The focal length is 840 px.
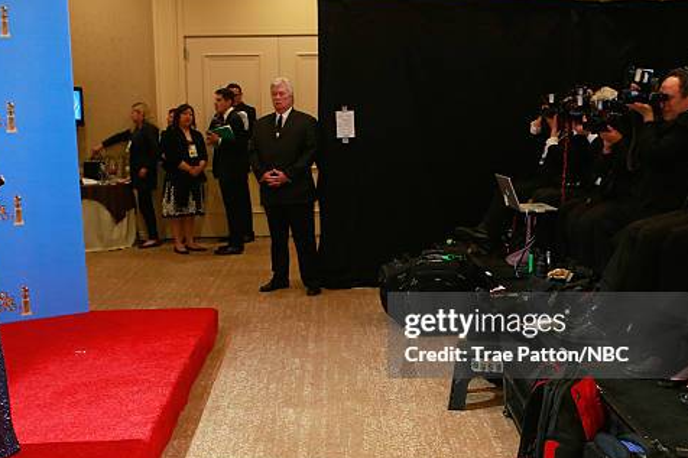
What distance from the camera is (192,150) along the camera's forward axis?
770 cm

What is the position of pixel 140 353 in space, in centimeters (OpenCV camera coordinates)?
(-100, 61, 411)

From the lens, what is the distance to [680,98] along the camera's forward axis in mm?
4134

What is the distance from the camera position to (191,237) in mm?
7953

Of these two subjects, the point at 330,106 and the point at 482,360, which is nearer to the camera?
the point at 482,360

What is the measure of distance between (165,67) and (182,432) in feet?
18.4

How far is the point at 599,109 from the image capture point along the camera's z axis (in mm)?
4747

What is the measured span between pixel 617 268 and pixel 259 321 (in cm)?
225

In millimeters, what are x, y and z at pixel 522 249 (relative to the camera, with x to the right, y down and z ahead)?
(1073, 122, 5132)

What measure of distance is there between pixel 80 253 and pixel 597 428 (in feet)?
10.7

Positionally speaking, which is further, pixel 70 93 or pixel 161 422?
pixel 70 93

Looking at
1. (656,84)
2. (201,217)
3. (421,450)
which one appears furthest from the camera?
(201,217)

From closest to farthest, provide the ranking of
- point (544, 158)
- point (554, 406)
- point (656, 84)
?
point (554, 406) → point (656, 84) → point (544, 158)

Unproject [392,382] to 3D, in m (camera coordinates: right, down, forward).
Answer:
(0.23, 0.73, 4.04)

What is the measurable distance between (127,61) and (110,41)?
0.84ft

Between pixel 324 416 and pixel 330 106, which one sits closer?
pixel 324 416

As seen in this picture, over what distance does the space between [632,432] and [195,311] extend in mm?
2909

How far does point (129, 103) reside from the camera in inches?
331

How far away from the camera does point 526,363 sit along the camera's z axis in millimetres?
3477

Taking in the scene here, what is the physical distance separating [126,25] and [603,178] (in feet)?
17.4

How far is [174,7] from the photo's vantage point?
8.28 metres

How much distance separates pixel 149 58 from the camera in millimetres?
8386

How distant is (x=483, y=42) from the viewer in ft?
20.1
